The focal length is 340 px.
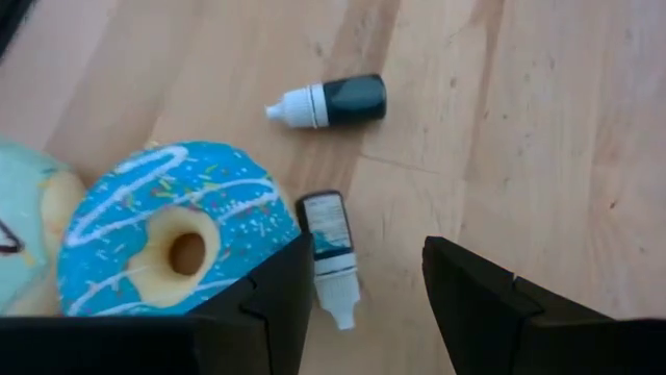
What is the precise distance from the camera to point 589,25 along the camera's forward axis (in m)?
0.149

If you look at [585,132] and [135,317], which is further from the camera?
[585,132]

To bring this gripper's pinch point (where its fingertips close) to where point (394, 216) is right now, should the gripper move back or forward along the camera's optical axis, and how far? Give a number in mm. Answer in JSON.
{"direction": "forward", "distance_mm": 24}

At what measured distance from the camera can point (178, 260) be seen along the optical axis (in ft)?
0.386

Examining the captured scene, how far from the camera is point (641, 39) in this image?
0.477ft

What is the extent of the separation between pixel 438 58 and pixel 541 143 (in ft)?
0.185

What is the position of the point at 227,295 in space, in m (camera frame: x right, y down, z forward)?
(-0.021, 0.021, 0.065)

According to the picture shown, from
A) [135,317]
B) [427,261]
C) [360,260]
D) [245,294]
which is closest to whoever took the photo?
[135,317]

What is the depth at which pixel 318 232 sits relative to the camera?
0.379 feet

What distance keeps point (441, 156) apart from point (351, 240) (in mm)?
53

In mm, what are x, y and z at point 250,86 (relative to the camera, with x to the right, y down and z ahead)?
(-38, -46, 151)

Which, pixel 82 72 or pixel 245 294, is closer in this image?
pixel 245 294

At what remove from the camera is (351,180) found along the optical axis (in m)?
0.138

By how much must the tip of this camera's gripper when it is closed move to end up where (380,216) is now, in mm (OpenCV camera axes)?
(7, -8, 24)

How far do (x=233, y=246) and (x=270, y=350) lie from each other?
0.050 m

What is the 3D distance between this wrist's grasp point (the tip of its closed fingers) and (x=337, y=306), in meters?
0.026

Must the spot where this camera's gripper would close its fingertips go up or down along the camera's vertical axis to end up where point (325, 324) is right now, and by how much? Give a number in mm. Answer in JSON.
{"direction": "down", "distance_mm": 32}

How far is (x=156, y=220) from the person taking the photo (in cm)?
10.6

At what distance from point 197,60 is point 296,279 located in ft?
0.413

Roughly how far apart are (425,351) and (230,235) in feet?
0.263

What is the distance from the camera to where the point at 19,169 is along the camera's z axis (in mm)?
121

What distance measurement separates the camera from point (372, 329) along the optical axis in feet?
0.405

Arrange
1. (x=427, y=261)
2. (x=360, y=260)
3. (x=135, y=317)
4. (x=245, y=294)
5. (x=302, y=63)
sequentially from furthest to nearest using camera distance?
(x=302, y=63)
(x=360, y=260)
(x=427, y=261)
(x=245, y=294)
(x=135, y=317)

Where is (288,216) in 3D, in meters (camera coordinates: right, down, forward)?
(-0.015, 0.009, 0.111)

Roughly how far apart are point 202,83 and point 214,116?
0.71 inches

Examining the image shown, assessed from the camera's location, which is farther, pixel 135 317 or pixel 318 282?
pixel 318 282

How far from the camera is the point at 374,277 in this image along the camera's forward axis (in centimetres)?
12.8
